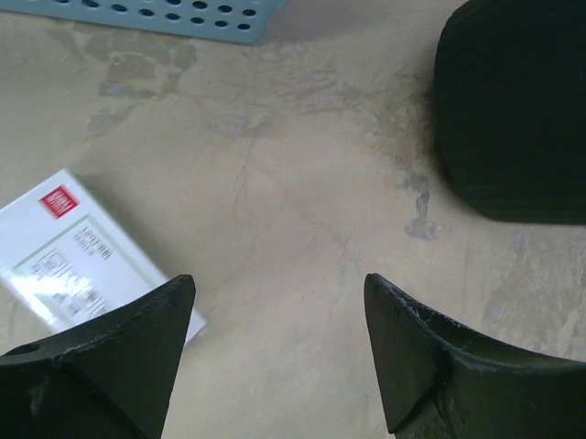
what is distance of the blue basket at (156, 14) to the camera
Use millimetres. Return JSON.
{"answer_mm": 213}
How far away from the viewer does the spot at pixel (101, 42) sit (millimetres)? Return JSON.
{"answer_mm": 223}
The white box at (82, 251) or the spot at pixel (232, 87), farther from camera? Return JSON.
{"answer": "spot at pixel (232, 87)"}
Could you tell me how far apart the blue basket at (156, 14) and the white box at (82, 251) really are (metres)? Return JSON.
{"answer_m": 0.147}
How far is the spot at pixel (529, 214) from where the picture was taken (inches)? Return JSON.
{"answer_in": 9.8}
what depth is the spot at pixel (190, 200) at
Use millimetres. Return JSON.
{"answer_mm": 233}
